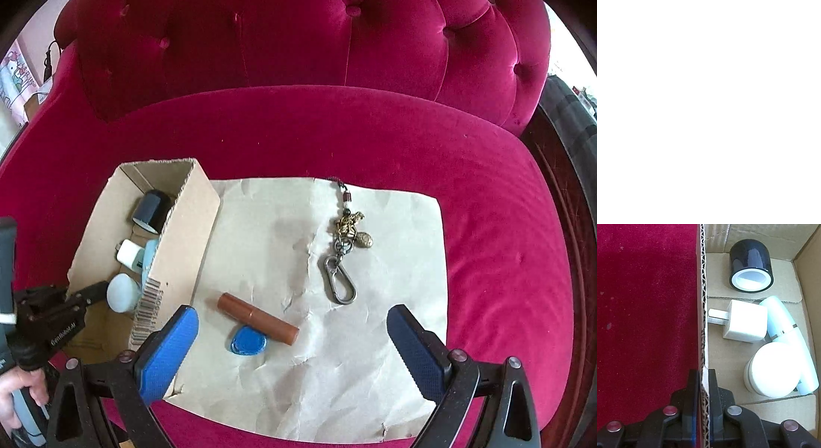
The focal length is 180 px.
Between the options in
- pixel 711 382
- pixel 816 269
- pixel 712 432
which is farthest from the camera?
pixel 816 269

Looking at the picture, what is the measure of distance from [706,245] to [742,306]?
3.01 inches

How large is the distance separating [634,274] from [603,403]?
0.409 ft

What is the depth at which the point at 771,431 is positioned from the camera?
69 millimetres

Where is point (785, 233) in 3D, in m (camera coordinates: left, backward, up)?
(-0.075, -0.142, 0.097)

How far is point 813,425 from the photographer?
141mm

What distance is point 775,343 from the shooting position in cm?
11.9

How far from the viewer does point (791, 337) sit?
0.13 m

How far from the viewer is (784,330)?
0.445 feet

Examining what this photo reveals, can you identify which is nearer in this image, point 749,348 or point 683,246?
point 749,348

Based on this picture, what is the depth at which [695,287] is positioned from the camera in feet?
0.54

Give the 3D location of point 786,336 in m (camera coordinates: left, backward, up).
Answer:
(-0.062, -0.135, -0.001)

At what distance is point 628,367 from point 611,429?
0.08m

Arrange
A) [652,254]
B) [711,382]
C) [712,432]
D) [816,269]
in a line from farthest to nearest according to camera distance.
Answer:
[652,254]
[816,269]
[711,382]
[712,432]

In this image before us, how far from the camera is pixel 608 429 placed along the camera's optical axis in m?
0.06

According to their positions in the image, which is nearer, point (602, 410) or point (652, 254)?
point (602, 410)

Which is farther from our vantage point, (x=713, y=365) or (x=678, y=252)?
(x=678, y=252)

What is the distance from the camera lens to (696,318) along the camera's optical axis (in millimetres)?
155

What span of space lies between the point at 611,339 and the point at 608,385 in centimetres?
4.0

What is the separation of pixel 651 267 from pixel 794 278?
0.503 feet

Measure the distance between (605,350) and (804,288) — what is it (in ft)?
0.68

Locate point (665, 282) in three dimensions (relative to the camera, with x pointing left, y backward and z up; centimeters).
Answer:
(4.1, -16.2, 5.1)

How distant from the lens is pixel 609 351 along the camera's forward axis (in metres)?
0.14
